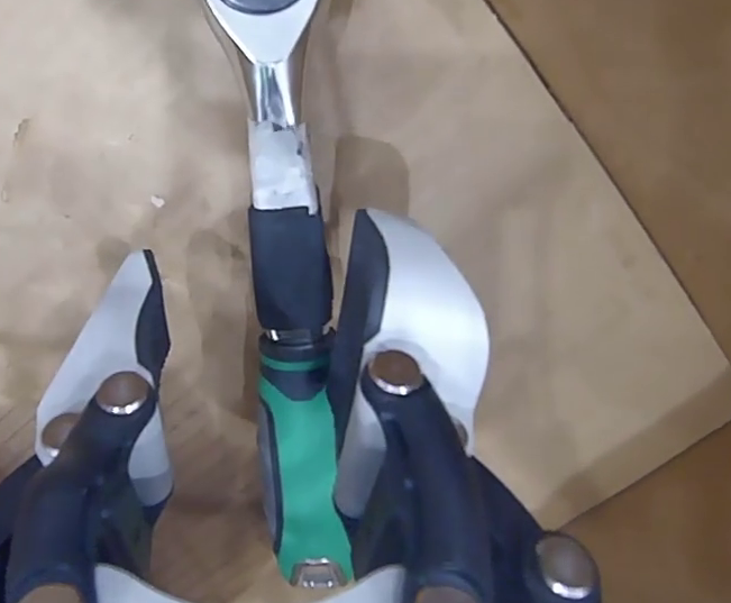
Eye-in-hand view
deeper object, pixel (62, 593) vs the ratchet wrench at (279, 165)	ratchet wrench at (279, 165)
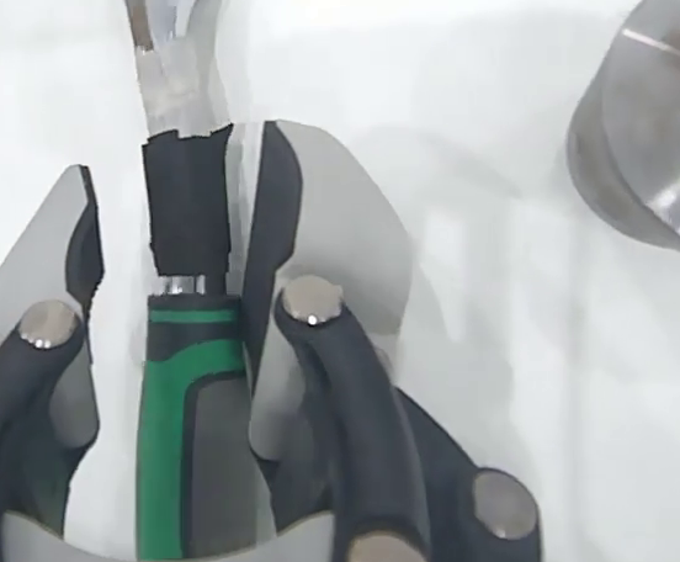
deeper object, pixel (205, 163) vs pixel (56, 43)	pixel (56, 43)
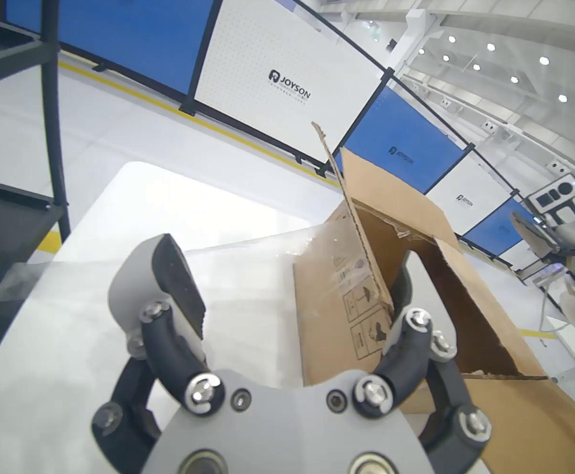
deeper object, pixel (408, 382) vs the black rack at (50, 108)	black rack at (50, 108)
